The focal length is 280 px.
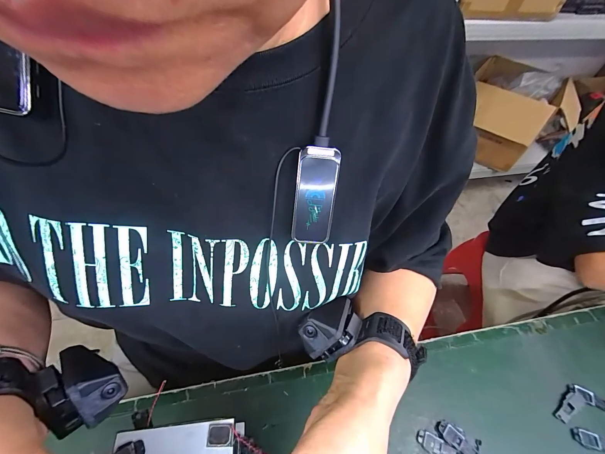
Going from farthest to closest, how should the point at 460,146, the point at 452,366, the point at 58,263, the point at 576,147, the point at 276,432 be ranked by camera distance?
the point at 576,147 → the point at 452,366 → the point at 276,432 → the point at 460,146 → the point at 58,263

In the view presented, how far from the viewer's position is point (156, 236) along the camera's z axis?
0.616 ft

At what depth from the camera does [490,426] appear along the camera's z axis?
0.921 ft

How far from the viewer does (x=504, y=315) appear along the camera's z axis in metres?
0.580

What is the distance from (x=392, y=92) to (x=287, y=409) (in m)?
0.305

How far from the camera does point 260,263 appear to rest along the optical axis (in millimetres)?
205

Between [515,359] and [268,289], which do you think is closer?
[268,289]

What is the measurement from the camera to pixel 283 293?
0.217 meters

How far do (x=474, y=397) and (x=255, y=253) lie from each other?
0.947ft

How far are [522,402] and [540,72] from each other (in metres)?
1.260

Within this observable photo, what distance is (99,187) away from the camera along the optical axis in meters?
0.165

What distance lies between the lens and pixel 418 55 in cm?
18.8

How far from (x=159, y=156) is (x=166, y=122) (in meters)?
0.020

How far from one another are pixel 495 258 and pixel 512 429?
480mm

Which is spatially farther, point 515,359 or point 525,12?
point 525,12

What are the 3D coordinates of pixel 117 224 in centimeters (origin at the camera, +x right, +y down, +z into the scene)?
(-11.7, -0.2, 17.9)

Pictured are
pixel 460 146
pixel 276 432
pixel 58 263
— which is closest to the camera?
pixel 58 263

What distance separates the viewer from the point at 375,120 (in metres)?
0.191

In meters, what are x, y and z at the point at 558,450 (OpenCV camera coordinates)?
(0.248, 0.217, 0.273)

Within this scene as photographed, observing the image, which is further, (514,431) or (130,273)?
(514,431)

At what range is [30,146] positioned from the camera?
0.156 meters

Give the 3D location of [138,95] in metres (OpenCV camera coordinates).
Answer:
(-0.045, -0.036, 0.078)

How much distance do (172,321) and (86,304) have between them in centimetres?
5.8
